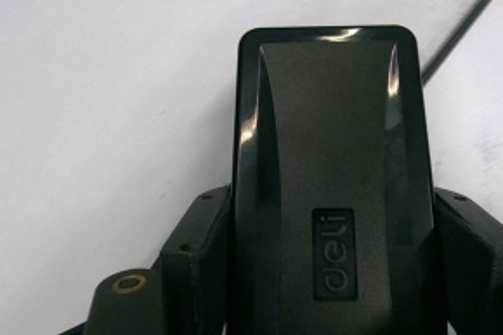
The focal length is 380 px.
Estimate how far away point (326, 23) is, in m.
0.14
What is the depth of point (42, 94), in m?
0.15
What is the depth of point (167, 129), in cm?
14.0
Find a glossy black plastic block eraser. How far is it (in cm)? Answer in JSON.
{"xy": [339, 320], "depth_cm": 7.2}
